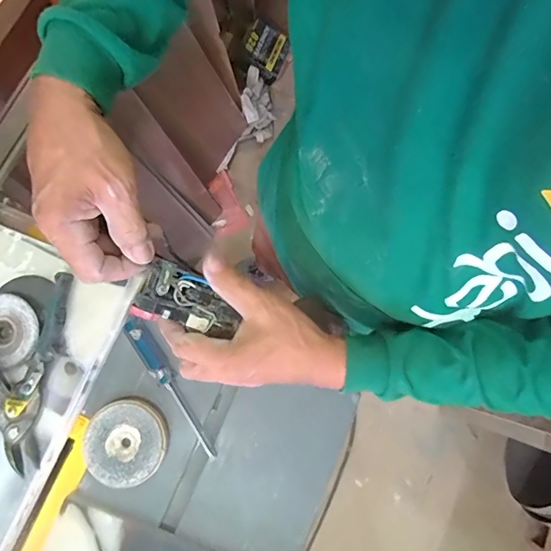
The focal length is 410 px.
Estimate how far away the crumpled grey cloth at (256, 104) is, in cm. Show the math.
Edge pixels: (257, 68), (258, 142)
Real size across the view ≈ 25.8 cm
Size in the image = √((258 - 257)² + (142 - 68)²) = 74 px
Depth = focal length · real size / size in the image = 410 · 25.8 / 74 = 142.9 cm
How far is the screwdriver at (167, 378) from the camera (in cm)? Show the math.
Edge pixels: (128, 318), (214, 457)
Real size across the view ≈ 21.1 cm
Size in the image = √((214 - 128)² + (457 - 318)²) = 163 px
Depth = focal length · real size / size in the image = 410 · 21.1 / 163 = 53.1 cm
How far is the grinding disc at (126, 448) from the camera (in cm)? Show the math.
Edge pixels: (126, 397), (126, 488)
Real size across the view ≈ 11.4 cm
Size in the image = 488 - 397 = 91 px
Depth = focal length · real size / size in the image = 410 · 11.4 / 91 = 51.4 cm
